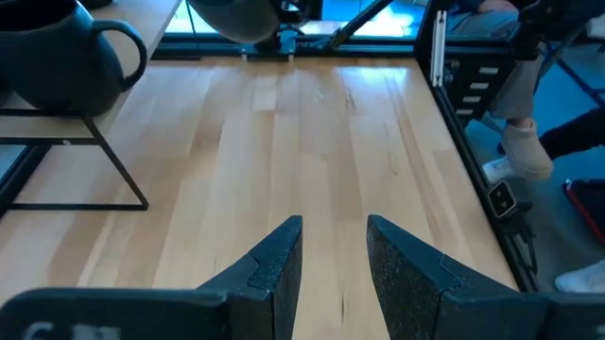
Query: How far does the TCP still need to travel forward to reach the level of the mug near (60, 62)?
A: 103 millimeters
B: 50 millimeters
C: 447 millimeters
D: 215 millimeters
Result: D
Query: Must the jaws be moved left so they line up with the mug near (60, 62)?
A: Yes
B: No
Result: A
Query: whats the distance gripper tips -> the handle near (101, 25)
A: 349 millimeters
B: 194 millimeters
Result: A
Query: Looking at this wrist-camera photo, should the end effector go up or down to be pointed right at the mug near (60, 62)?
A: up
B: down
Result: A
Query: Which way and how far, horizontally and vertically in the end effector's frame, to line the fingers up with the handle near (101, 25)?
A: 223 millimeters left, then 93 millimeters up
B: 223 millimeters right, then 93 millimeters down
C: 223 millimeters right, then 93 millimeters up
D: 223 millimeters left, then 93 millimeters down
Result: A
